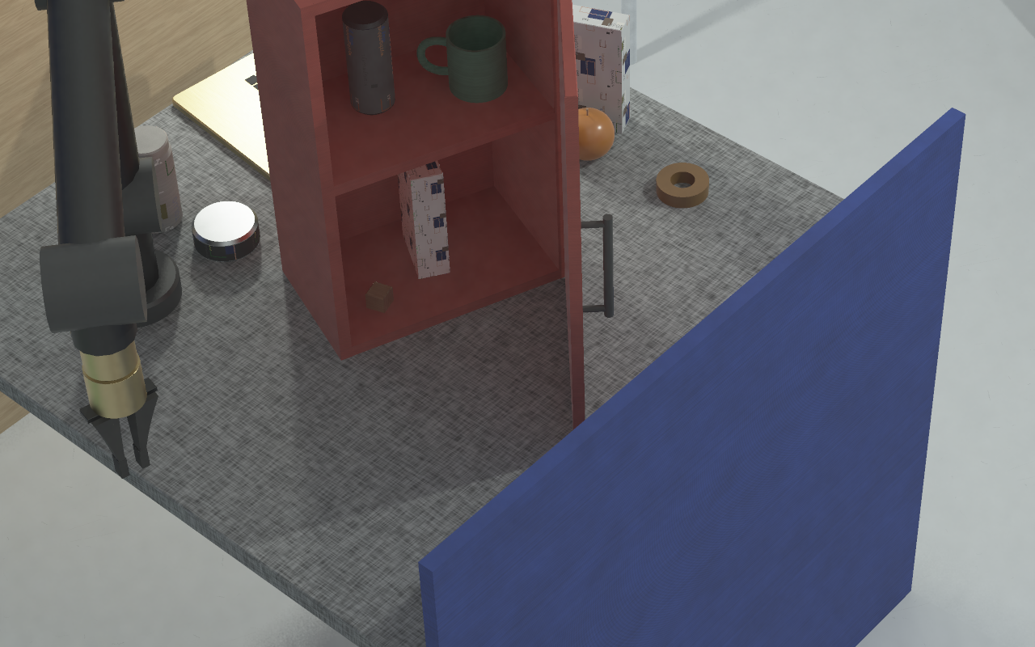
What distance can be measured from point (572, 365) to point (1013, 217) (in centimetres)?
158.0

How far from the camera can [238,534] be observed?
2909 mm

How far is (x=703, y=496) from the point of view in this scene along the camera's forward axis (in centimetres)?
299.1

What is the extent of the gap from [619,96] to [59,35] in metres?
0.838

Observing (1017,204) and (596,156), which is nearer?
(596,156)

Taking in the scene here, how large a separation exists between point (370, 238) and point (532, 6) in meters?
0.437

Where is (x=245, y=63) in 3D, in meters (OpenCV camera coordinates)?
(-0.375, -0.358, 3.510)

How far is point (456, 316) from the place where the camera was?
3.152m

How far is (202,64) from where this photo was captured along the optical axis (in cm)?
393.4

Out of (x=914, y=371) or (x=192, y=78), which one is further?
(x=192, y=78)

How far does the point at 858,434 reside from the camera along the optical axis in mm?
3264

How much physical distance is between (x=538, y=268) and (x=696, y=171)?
26.9 cm

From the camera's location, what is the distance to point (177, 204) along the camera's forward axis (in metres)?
3.267

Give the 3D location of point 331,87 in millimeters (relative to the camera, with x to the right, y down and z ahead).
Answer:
(-223, -282, 3047)

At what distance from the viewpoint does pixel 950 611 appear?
3.655 meters

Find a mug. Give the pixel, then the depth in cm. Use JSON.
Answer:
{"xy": [471, 58], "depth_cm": 297.1}

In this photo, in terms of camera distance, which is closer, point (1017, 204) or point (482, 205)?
point (482, 205)

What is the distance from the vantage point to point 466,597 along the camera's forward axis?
2.657m
